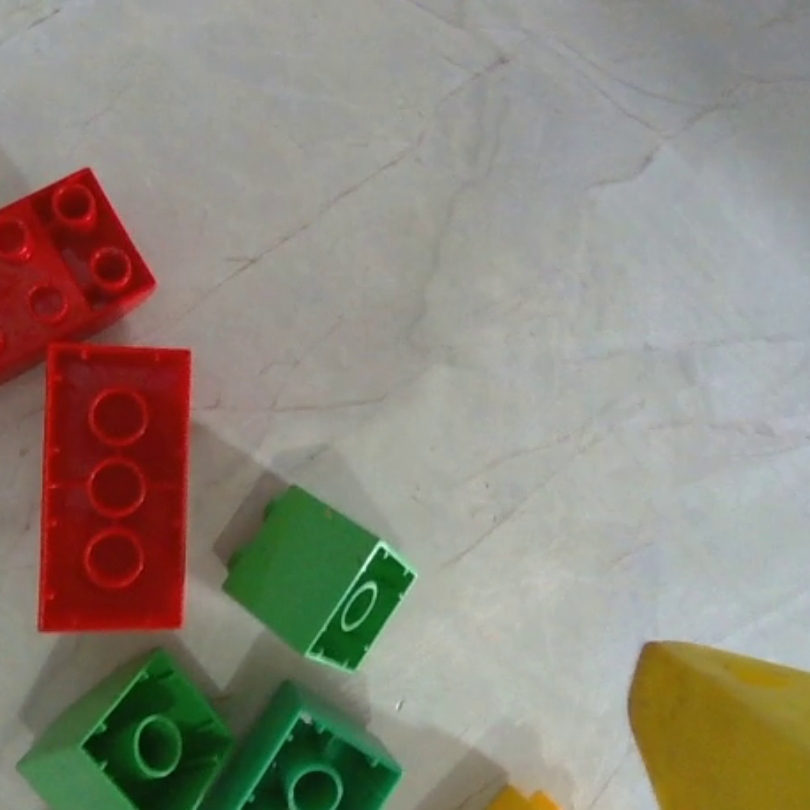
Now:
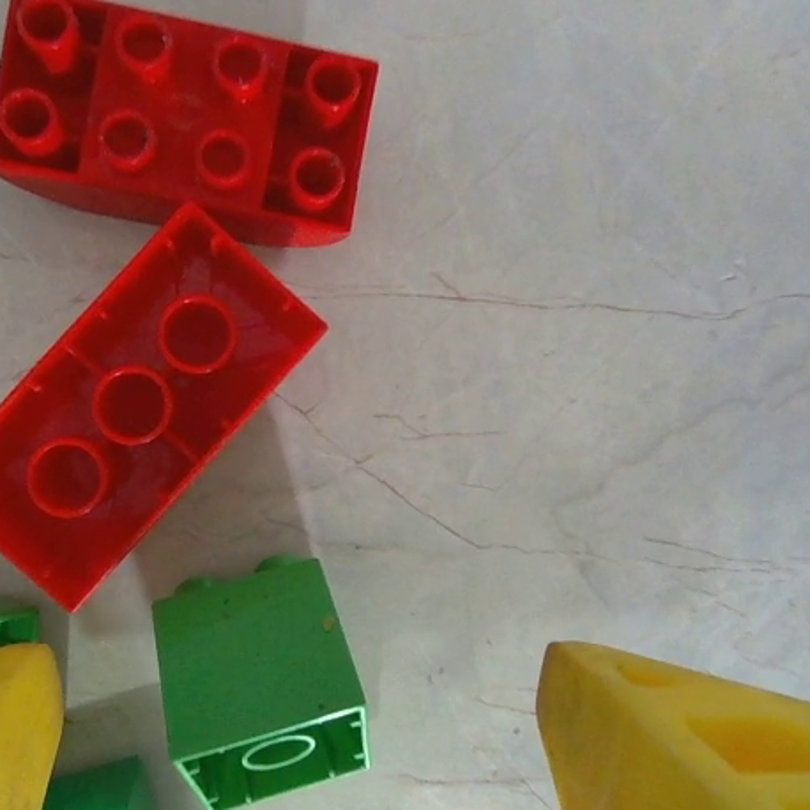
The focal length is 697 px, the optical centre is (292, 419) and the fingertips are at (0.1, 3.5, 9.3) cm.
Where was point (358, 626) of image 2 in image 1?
[347, 502]
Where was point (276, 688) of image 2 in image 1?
[328, 572]
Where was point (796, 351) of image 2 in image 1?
[473, 130]
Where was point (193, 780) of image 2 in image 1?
[324, 659]
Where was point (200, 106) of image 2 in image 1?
[6, 283]
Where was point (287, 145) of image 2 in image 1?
[77, 263]
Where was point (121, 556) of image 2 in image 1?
[182, 575]
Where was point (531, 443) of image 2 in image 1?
[363, 312]
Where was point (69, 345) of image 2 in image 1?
[50, 483]
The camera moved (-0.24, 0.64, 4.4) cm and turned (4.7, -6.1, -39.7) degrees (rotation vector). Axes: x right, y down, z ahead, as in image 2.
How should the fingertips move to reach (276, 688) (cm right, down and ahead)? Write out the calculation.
Match in image 1: (328, 572)
Lens distortion: small
Without the rotation = (328, 572) rotated by (-4.7, 6.1, 39.7) degrees = (270, 642)
Disparity in y = 642 - 688 = -46 px
Pixels from centre = 642 - 419 = 223 px
Depth = (focal length * move down - pixels from centre * move ahead) / disparity = (697 * 0.64 - 223 * 4.4) / (-46) = (446.08 - 981.2) / (-46) = -535.12 / (-46) = 11.6 cm
Right of the camera = (x - centre x) * depth / focal length = (276 - 292) * 11.6 / 697 = -0.3 cm
Down from the camera = (y - centre y) * depth / focal length = (688 - 419) * 11.6 / 697 = 4.5 cm
From the fingertips = (right, down, depth) - fingertips = (-0.3, 4.5, 11.6) - (0.1, 3.5, 9.3) = (-0.4, 1.0, 2.3) cm
Would the fingertips close on that exact spot? no
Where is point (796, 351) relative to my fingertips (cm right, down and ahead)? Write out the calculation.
Match in image 1: (473, 130)
Lens distortion: small
Without the rotation = (473, 130) rotated by (-4.7, 6.1, 39.7) degrees = (674, 388)
Disparity in x = 674 - 796 = -122 px
Pixels from centre = 674 - 292 = 382 px
Depth = (focal length * move right - pixels from centre * move ahead) / disparity = (697 * (-0.24) - 382 * 4.4) / (-122) = (-167.28 - 1680.8) / (-122) = -1848.08 / (-122) = 15.1 cm
Right of the camera: about 11.1 cm
Down from the camera: about -1.5 cm
From the fingertips = (right, down, depth) - fingertips = (11.1, -1.5, 15.1) - (0.1, 3.5, 9.3) = (11.0, -5.0, 5.8) cm
Would the fingertips close on that exact spot? no
